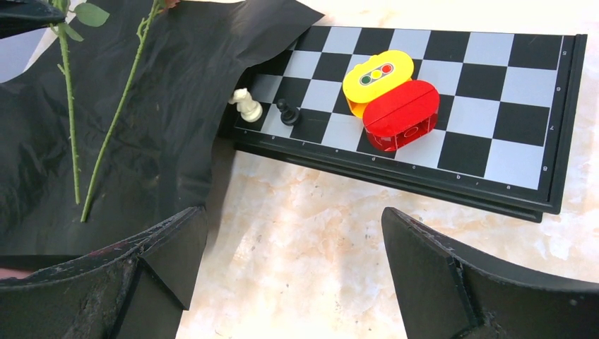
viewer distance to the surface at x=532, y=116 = 24.5 cm
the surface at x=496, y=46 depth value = 27.5 cm
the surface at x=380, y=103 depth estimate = 25.7 cm
